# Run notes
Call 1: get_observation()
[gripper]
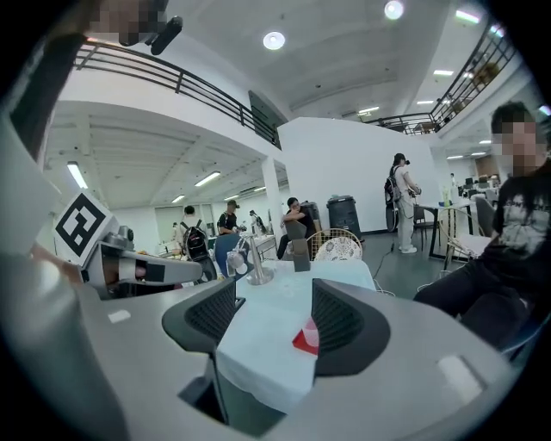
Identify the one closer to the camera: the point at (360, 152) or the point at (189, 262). The point at (189, 262) is closer.
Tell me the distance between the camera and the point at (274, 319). Roughly 35.5 centimetres.
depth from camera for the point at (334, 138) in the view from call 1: 276.2 centimetres or so.
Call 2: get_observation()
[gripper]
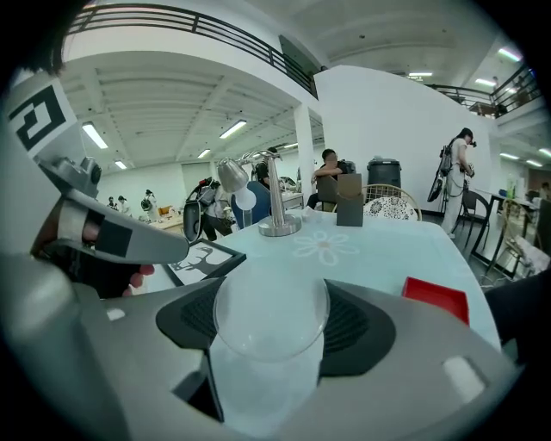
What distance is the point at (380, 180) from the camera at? The point at (380, 180) sits about 173.3 centimetres away.
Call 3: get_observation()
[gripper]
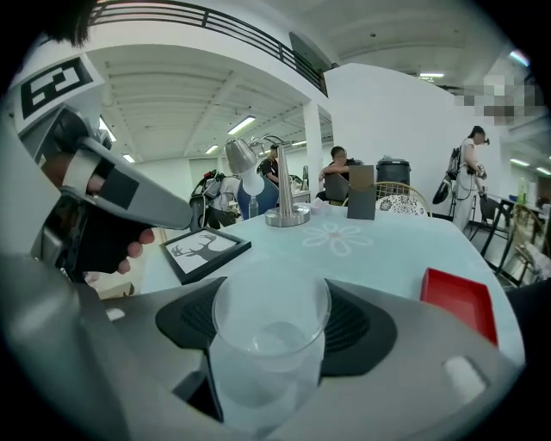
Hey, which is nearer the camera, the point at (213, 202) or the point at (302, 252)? The closer one is the point at (302, 252).
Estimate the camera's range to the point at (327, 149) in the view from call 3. Somewhere near 402.5 centimetres.
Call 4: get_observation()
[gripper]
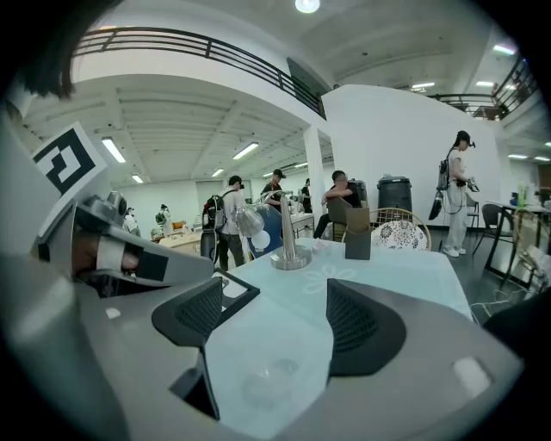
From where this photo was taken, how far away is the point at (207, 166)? The camera is 447.8 centimetres from the point at (207, 166).
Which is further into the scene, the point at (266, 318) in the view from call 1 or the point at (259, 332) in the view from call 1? That's the point at (266, 318) in the view from call 1.
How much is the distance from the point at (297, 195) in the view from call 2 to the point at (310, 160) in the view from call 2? Roughly 79.3 centimetres.
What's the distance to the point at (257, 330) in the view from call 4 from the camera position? It's about 19.5 centimetres away.
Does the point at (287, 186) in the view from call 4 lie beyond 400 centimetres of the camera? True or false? true
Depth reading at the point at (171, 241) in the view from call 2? About 8.7 centimetres from the camera.
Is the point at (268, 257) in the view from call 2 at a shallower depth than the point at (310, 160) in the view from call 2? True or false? true
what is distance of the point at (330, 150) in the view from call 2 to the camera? It's 157.5 centimetres away.
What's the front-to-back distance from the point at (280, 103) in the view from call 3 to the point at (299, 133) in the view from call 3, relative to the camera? 168.7 centimetres more distance.
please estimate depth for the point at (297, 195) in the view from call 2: It's 226.1 centimetres away.
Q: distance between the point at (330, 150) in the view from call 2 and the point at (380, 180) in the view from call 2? Looks like 104.2 centimetres.
